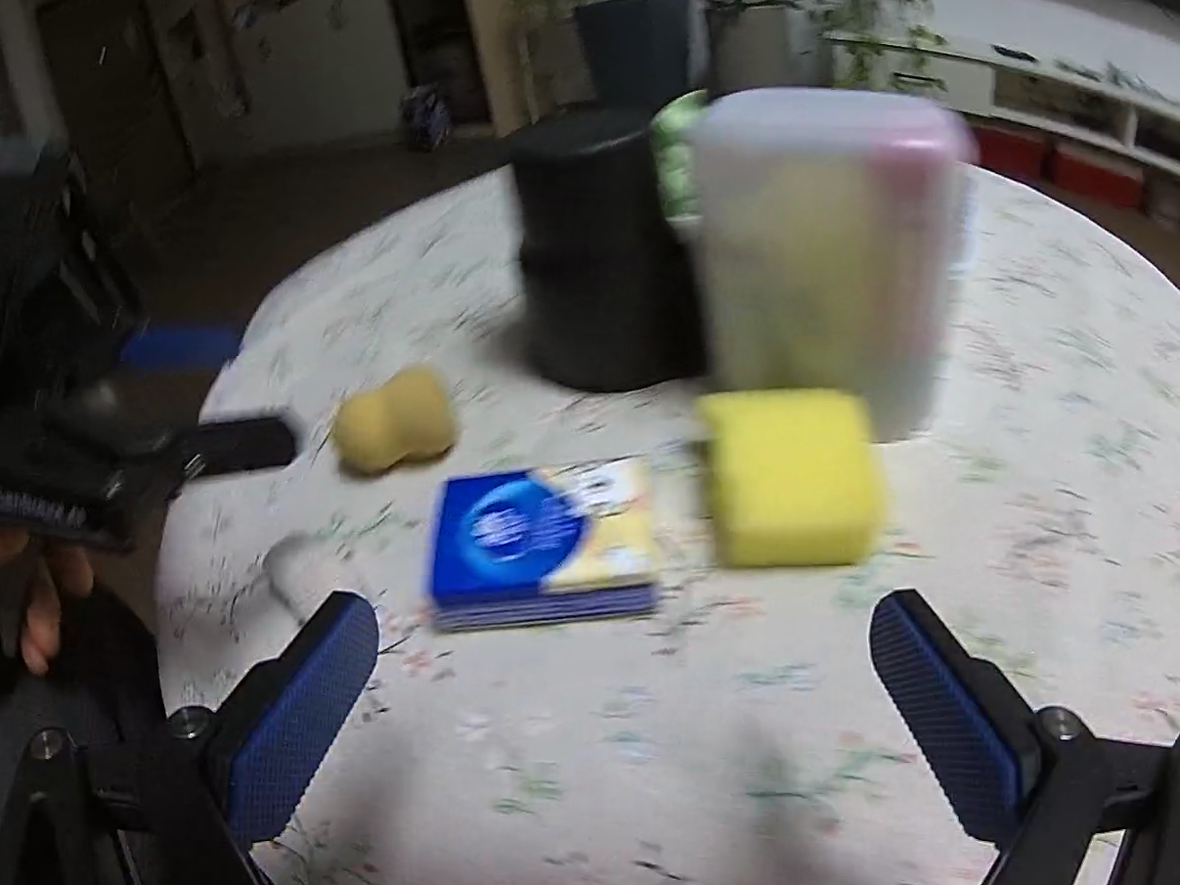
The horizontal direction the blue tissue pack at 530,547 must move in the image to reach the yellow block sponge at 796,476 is right.
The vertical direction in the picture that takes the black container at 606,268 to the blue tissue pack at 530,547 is down.
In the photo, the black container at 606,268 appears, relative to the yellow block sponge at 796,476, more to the left.
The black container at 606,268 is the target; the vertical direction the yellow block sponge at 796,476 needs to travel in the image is up.
